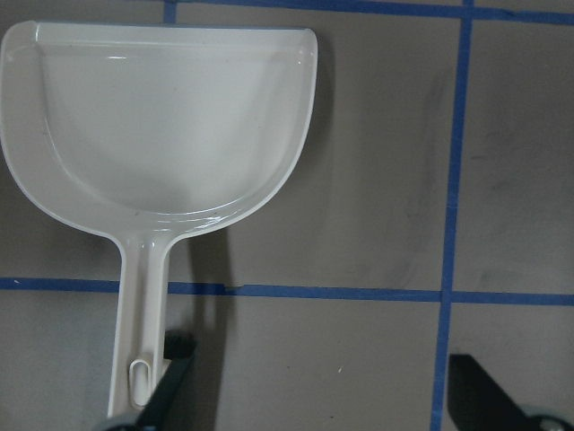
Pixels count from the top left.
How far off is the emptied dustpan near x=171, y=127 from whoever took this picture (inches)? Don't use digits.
thirteen inches
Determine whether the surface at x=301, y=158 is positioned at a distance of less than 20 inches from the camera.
yep
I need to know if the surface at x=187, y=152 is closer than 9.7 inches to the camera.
nope
